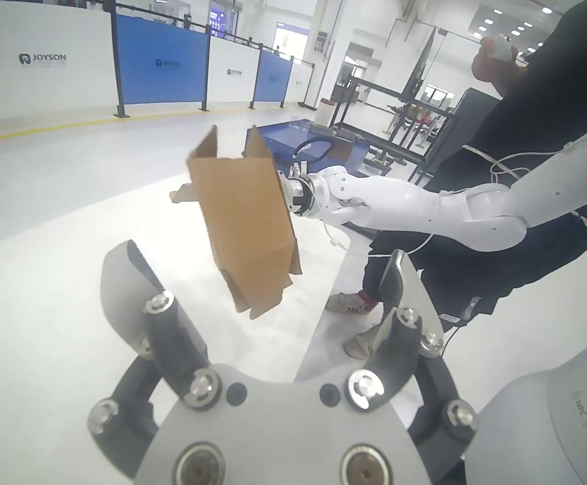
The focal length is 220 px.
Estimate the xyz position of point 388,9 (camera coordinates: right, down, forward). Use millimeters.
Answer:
(2436, -5475, 4692)

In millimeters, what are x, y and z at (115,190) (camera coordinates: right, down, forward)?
(-1310, -404, 1647)

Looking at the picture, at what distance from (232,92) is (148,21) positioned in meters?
1.740

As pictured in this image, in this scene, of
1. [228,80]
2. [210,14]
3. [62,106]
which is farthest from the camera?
[210,14]

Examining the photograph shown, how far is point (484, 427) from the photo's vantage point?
0.286m

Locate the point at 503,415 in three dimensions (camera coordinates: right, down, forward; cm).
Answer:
(30.8, 24.4, 27.3)

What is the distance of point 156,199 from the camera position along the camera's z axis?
590mm

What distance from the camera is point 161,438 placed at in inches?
1.92

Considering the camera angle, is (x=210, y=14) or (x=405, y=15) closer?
(x=210, y=14)

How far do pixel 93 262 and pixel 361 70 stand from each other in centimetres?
721.3

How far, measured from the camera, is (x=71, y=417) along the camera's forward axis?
23.9 centimetres

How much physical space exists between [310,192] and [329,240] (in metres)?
0.314

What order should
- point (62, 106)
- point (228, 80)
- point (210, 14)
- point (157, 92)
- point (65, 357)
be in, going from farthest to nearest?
1. point (210, 14)
2. point (228, 80)
3. point (157, 92)
4. point (62, 106)
5. point (65, 357)

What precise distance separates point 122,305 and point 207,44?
4234 mm

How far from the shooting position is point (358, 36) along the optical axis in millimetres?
5151

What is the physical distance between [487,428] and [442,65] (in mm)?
6454

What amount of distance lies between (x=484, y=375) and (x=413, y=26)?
22.967ft

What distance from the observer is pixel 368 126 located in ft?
16.135

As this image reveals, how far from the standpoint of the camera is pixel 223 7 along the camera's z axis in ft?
13.874

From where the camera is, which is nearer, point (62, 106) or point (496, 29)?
point (62, 106)

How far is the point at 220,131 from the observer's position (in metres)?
3.113

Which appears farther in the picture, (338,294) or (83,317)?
(338,294)

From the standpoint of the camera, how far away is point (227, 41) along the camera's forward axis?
3.251 m
